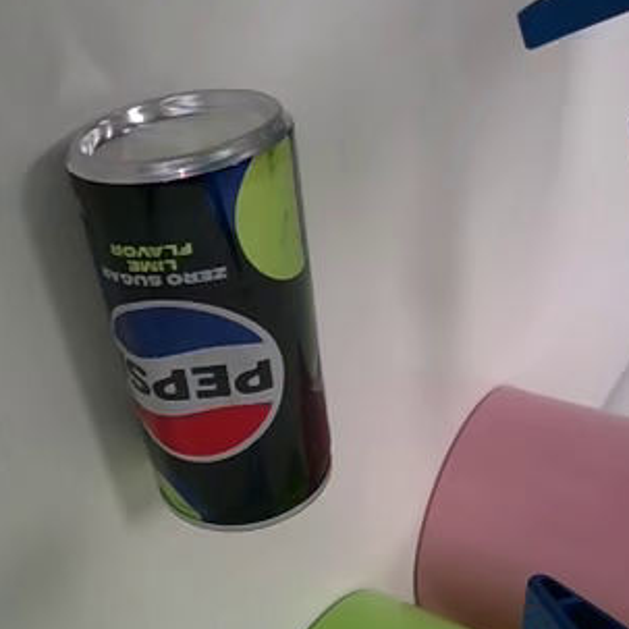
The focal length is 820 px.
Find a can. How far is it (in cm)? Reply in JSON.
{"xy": [196, 235], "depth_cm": 17.2}
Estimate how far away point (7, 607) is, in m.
0.219
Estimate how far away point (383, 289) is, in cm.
33.9
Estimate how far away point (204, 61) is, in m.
0.224
